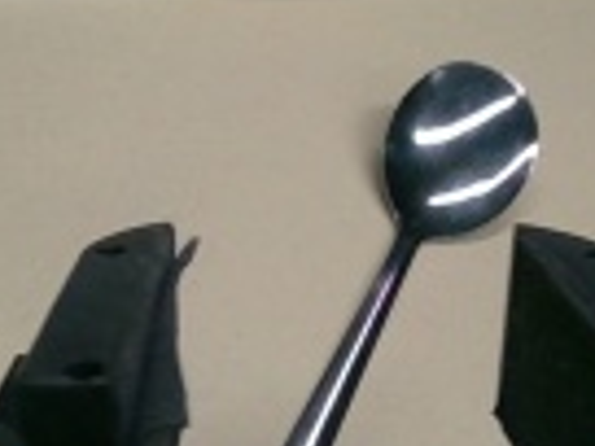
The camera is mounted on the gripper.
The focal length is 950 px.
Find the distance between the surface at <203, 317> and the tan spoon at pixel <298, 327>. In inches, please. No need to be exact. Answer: There isn't a tan spoon in this view.
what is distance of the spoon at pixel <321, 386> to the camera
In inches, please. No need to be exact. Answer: From the viewpoint of this photo, the spoon at pixel <321, 386> is 7 in away.
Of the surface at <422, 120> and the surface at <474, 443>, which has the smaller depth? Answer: Of the surface at <422, 120> and the surface at <474, 443>, nearest the camera position is the surface at <474, 443>.
